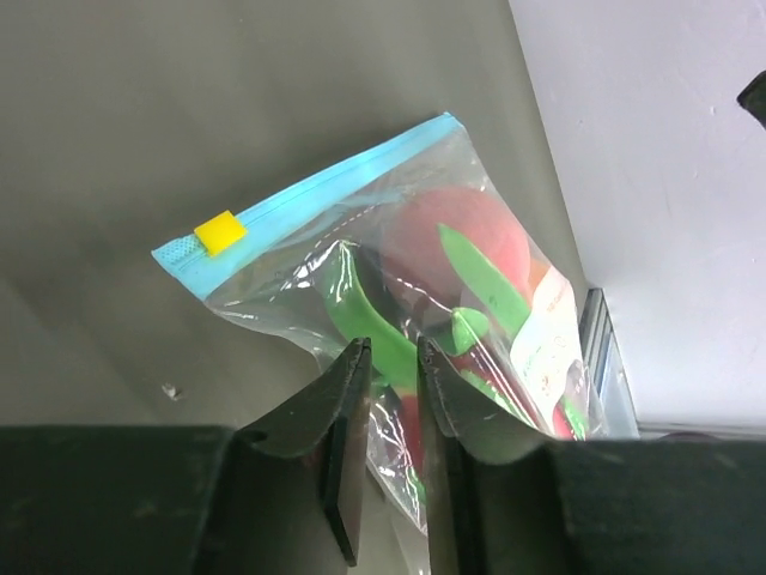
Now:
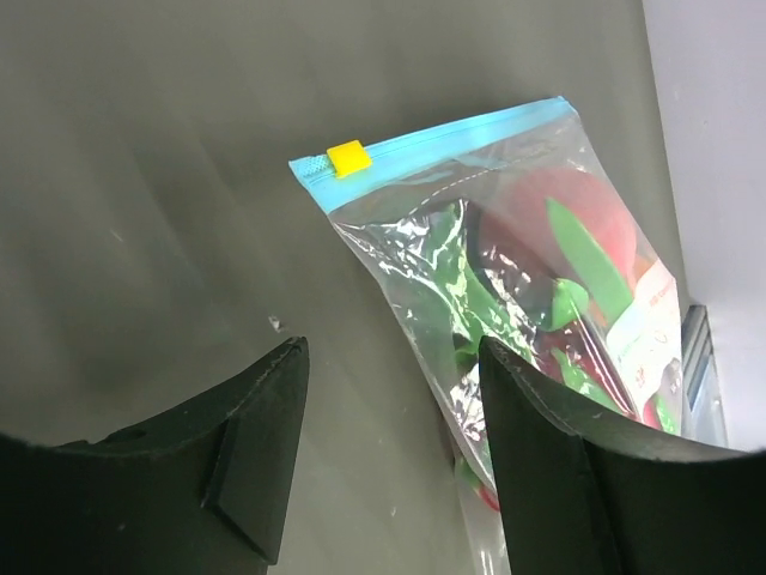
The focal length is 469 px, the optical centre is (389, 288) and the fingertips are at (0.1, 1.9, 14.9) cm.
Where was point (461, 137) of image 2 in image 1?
[344, 179]
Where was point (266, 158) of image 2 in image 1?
[137, 239]
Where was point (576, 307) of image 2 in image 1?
[475, 332]
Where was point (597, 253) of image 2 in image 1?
[492, 272]
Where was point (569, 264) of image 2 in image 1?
[466, 287]
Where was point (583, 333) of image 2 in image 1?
[484, 356]
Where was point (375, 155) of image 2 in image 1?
[249, 221]
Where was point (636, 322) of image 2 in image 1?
[536, 332]
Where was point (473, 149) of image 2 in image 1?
[358, 188]
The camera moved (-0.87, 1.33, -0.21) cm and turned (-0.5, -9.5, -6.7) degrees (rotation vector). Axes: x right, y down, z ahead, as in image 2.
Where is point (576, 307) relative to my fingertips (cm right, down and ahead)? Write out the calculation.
In image 1: (475, 332)
Lens distortion: small
With the camera's turn undone = (475, 332) rotated by (0.5, 9.5, 6.7) degrees = (553, 345)
Parallax in y = 345 − 307 = 38 px
Pixels from centre = 345 − 288 = 57 px
Depth = (focal length × move down − pixels from centre × move ahead) / parallax = (469 × 1.33 − 57 × (-0.21)) / 38 = (623.77 − (-11.97)) / 38 = 635.74 / 38 = 16.7 cm
Right of the camera = (x − centre x) × depth / focal length = (576 − 389) × 16.7 / 469 = 6.7 cm
Down from the camera = (y − centre y) × depth / focal length = (307 − 288) × 16.7 / 469 = 0.7 cm
From the fingertips = (right, down, depth) − fingertips = (6.7, 0.7, 16.7) − (0.1, 1.9, 14.9) = (6.6, -1.2, 1.8) cm
Is that point where the fingertips would close? no
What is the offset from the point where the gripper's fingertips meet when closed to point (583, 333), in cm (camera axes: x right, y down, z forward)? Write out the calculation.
In image 1: (484, 356)
Lens distortion: small
With the camera's turn undone = (484, 356) rotated by (0.5, 9.5, 6.7) degrees = (559, 371)
Parallax in y = 371 − 333 = 38 px
Pixels from centre = 371 − 288 = 83 px
Depth = (focal length × move down − pixels from centre × move ahead) / parallax = (469 × 1.33 − 83 × (-0.21)) / 38 = (623.77 − (-17.43)) / 38 = 641.2 / 38 = 16.9 cm
Right of the camera = (x − centre x) × depth / focal length = (583 − 389) × 16.9 / 469 = 7.0 cm
Down from the camera = (y − centre y) × depth / focal length = (333 − 288) × 16.9 / 469 = 1.6 cm
From the fingertips = (right, down, depth) − fingertips = (7.0, 1.6, 16.9) − (0.1, 1.9, 14.9) = (6.9, -0.3, 2.0) cm
Is that point where the fingertips would close? no
